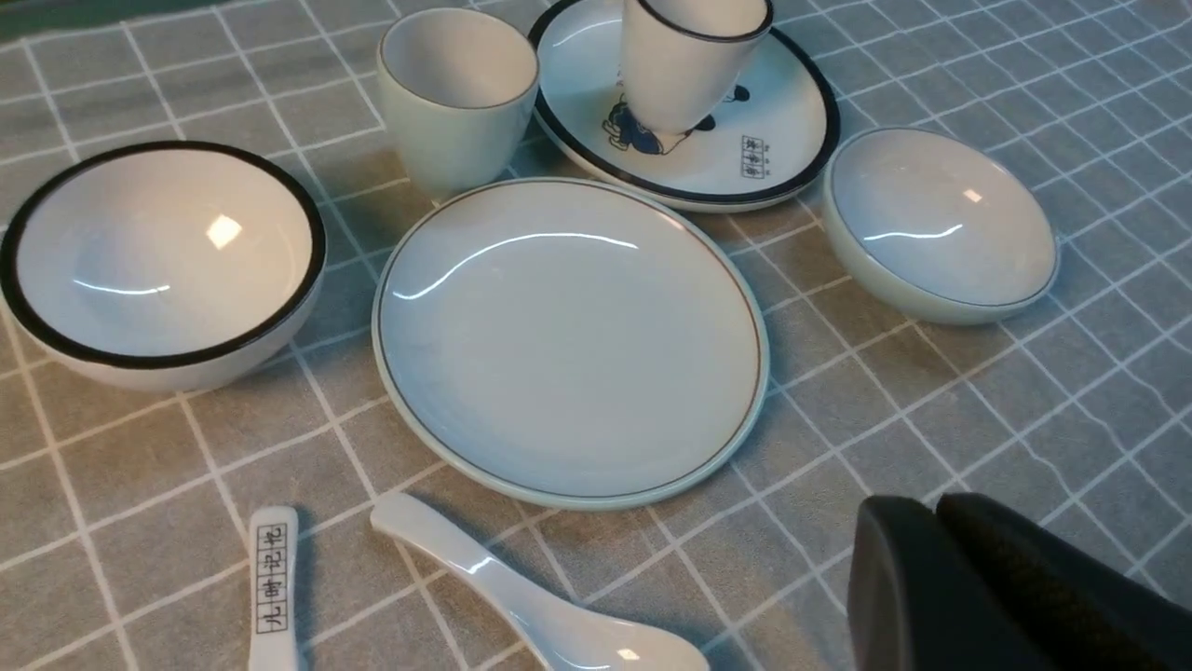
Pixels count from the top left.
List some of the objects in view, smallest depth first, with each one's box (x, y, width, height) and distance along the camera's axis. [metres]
1. white ceramic spoon: [248, 506, 57, 165]; 0.317 m
2. white ceramic spoon: [371, 492, 338, 179]; 0.319 m
3. white bowl: [0, 141, 326, 250]; 0.353 m
4. white plate: [372, 178, 397, 332]; 0.394 m
5. white cup: [377, 8, 162, 191]; 0.416 m
6. white cup: [621, 0, 153, 134]; 0.429 m
7. white bowl: [823, 128, 236, 196]; 0.492 m
8. white plate: [530, 0, 309, 212]; 0.511 m

